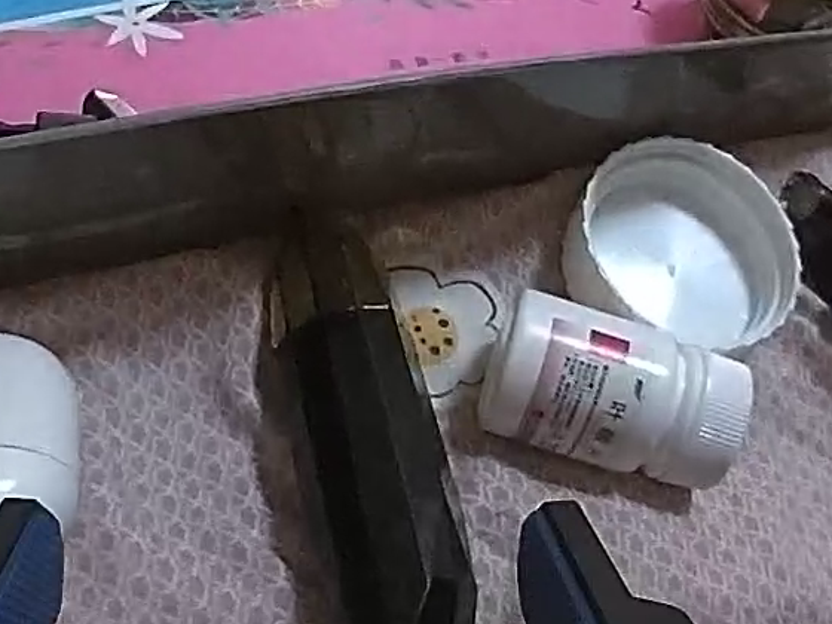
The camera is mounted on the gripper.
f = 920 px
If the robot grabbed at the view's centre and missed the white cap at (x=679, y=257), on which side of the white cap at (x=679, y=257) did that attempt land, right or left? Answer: Left.
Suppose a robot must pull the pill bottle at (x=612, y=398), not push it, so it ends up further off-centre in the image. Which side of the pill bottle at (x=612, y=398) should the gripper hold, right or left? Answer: Right.
